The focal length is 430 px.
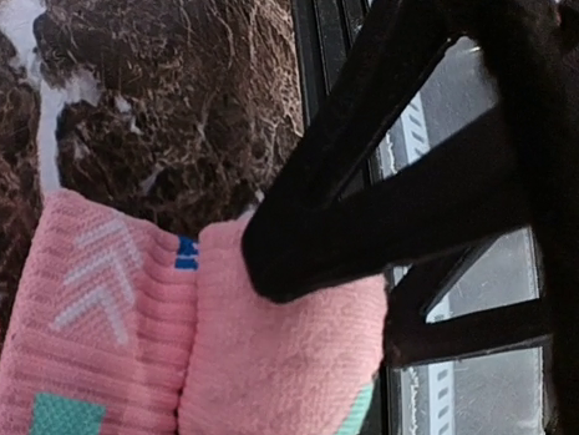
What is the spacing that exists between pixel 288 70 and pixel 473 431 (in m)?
0.26

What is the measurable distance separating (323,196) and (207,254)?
0.03 metres

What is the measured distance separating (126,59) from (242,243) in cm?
6.7

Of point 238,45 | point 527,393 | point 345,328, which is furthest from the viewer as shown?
point 527,393

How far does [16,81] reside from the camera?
8.4 centimetres

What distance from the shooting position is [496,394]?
312 millimetres

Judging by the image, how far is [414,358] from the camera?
100 millimetres

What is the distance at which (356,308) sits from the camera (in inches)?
3.40

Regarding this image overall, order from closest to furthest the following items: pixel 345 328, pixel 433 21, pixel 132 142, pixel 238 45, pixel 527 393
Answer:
pixel 433 21, pixel 345 328, pixel 132 142, pixel 238 45, pixel 527 393

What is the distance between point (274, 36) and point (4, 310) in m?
0.14

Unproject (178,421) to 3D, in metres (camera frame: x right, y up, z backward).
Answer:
(-0.023, -0.043, -0.081)

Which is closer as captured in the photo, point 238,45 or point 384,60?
point 384,60

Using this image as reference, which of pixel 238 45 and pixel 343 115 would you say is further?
pixel 238 45

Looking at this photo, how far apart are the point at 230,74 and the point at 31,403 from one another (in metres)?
0.12

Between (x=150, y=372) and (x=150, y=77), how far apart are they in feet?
0.27

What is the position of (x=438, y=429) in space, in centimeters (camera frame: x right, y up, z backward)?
(8.7, -11.9, -21.3)

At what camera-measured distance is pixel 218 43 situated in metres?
0.14

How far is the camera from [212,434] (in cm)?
7.4

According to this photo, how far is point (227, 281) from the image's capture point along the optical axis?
84mm

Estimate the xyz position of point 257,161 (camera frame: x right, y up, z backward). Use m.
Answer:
(-0.011, 0.019, -0.144)

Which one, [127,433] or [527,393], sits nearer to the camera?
[127,433]

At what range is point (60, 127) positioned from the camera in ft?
0.30

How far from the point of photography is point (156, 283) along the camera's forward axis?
88 mm
